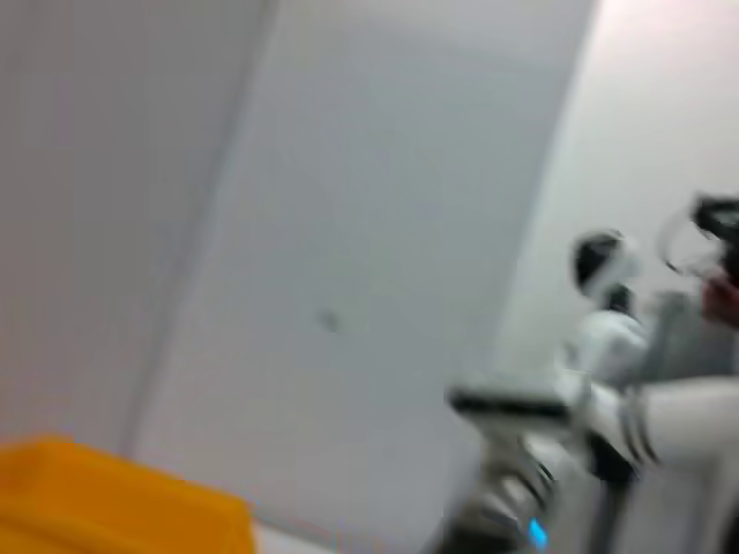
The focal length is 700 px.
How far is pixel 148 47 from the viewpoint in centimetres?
66.9

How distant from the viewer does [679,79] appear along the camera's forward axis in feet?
8.238

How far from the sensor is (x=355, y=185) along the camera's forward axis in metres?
0.885

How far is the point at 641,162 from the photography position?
2.509 meters

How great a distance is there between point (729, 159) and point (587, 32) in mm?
1912

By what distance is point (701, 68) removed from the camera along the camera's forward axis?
2.508 meters

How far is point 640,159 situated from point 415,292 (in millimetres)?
1923

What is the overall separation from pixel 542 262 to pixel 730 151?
753 millimetres

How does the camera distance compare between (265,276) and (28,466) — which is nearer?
(28,466)

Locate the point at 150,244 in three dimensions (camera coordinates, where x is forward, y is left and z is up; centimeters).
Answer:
(78.4, 23.4, 4.0)

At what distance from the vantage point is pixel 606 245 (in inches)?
83.75

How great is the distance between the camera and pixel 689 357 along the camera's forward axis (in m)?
2.031

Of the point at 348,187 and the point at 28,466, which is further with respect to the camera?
the point at 348,187

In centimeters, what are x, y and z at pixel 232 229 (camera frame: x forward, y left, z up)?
(89.6, 16.4, 6.5)

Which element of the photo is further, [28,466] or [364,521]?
[364,521]

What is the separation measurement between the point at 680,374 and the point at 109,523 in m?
1.843

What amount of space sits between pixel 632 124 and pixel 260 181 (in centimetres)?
199.6

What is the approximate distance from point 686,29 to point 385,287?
218.3 cm

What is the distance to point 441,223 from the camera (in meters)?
0.876

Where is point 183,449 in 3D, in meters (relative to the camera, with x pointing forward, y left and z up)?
(0.891, 0.225, -0.214)

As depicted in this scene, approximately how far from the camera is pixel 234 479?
0.885 metres
